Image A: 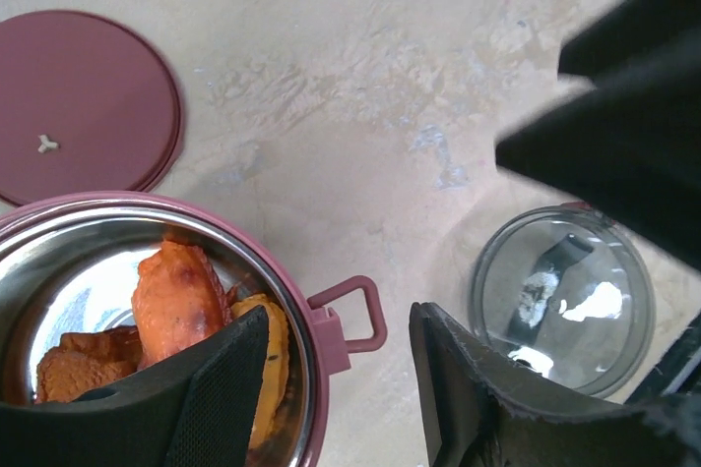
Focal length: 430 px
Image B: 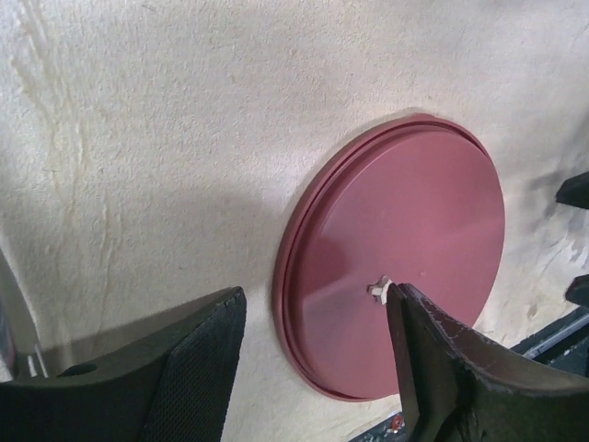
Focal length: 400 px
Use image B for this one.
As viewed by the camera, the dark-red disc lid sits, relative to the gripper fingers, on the right.
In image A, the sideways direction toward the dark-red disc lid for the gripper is left.
